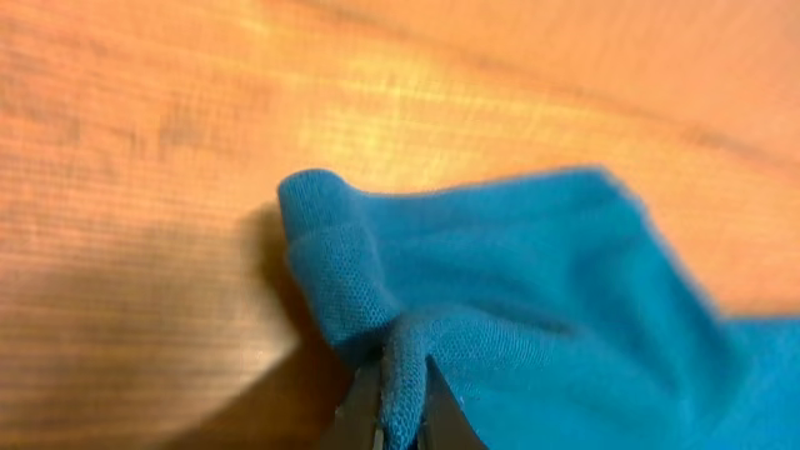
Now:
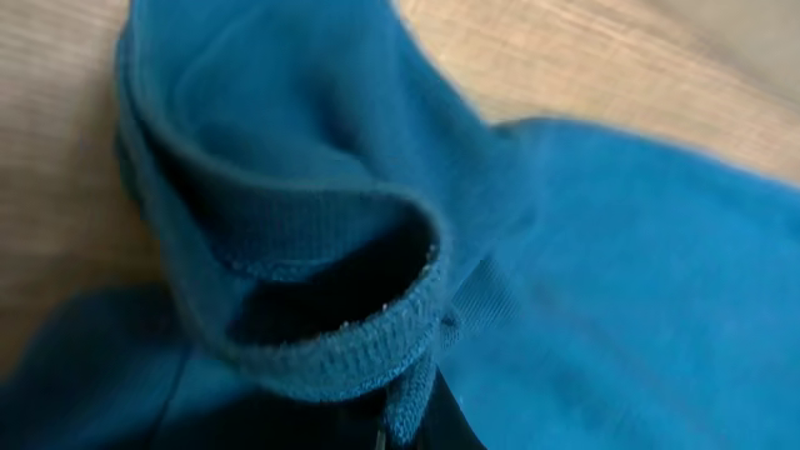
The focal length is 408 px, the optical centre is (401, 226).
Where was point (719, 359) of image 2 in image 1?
out of view
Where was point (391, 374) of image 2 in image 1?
on the gripper
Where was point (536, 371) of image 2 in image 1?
out of view
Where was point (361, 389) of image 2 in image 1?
on the gripper
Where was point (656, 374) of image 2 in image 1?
out of view
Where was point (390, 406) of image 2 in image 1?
on the gripper
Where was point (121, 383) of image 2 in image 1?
out of view
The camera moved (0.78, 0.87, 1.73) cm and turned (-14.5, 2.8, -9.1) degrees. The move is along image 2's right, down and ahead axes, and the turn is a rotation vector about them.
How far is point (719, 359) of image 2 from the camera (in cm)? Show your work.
Match in image 1: out of view, so can't triangulate
Depth ≈ 20.3 cm
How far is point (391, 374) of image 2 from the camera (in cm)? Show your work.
Match in image 1: it moves with the camera, so can't triangulate
Depth ≈ 7.9 cm
